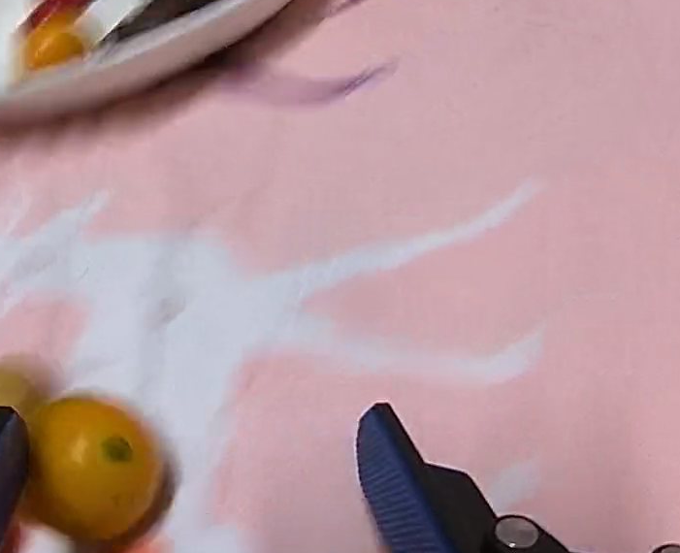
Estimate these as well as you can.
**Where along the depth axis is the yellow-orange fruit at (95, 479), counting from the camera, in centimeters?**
10.8 cm

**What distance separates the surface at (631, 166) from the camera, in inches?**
6.7 in

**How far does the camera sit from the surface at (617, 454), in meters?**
0.121 m

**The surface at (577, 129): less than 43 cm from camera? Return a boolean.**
True

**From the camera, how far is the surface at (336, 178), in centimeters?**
19.0 cm

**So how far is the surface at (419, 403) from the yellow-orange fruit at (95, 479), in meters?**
0.074 m

